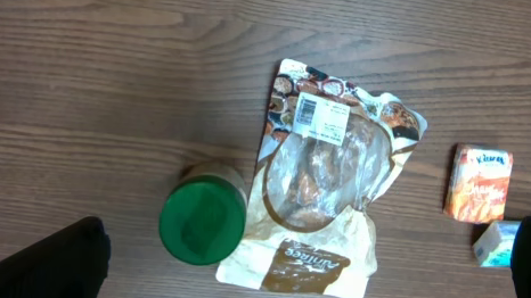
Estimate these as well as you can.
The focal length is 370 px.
How far forward must the end effector still travel before its fingertips draw level with the green lid at (204,208)?
[1] 9 cm
[2] 15 cm
=> [2] 15 cm
So is the green lid at (204,208) left of the fingers, or right of them?
[1] right
[2] left
=> [2] left
